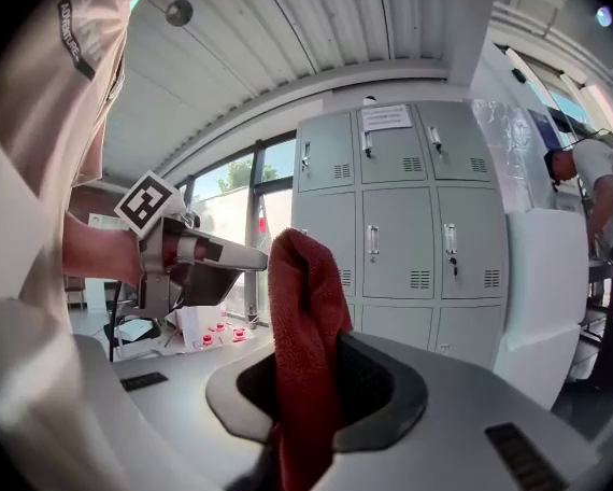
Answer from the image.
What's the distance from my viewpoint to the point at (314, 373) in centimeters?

7.2

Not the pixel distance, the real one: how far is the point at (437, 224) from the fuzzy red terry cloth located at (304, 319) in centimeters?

62.7

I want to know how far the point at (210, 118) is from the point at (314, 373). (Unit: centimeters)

279.1

